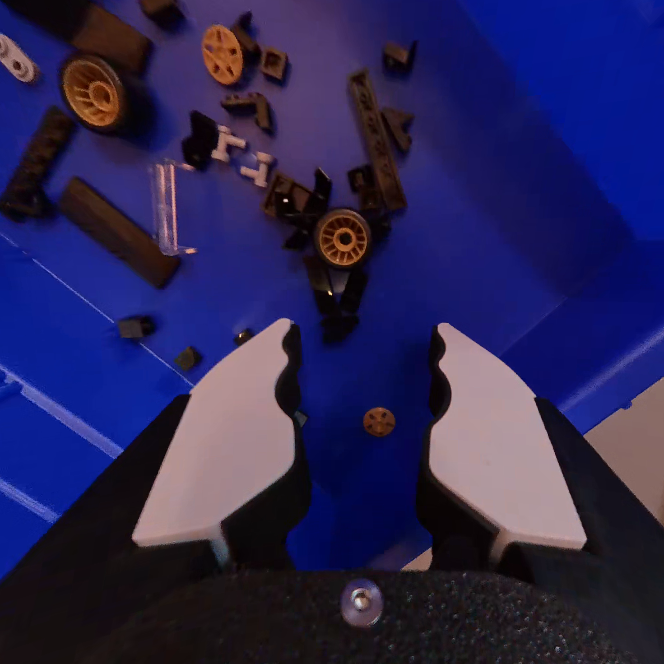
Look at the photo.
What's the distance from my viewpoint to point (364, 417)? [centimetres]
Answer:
Around 17 centimeters
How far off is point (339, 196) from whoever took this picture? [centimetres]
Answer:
Around 15 centimeters
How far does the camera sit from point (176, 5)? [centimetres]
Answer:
Around 13 centimeters
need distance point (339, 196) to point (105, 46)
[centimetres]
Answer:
Around 9 centimeters
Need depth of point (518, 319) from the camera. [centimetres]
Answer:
Around 15 centimeters
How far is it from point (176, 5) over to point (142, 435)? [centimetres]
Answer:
Around 14 centimeters
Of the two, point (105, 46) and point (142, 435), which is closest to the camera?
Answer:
Point (142, 435)
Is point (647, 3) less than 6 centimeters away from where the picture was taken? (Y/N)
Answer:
N
